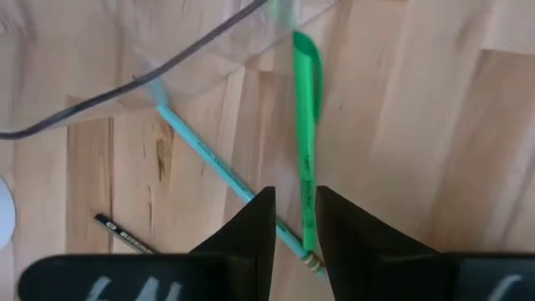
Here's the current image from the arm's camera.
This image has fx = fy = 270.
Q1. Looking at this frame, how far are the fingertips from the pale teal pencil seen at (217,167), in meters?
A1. I'd put it at 0.091 meters.

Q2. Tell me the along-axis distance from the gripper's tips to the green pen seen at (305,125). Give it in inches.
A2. About 2.7 inches.

